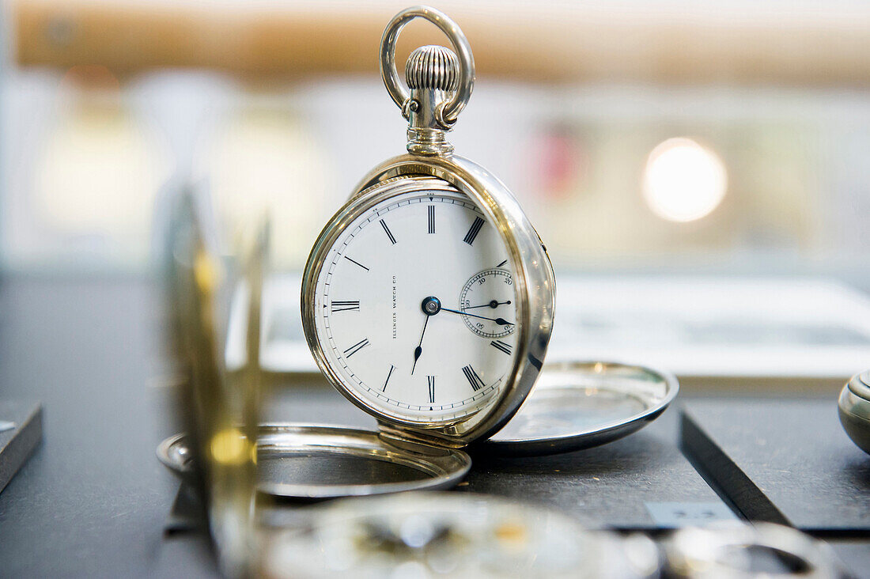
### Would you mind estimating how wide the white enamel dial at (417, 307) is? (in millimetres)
About 44 millimetres.

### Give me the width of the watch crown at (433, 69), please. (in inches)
roughly 0.4 inches

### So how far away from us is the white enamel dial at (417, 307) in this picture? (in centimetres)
26.0 centimetres, roughly.

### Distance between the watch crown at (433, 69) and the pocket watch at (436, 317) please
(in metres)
Around 0.046 metres, point to point.

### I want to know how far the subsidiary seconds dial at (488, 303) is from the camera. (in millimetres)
The depth is 257 millimetres.

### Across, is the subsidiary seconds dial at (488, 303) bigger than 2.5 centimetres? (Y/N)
N

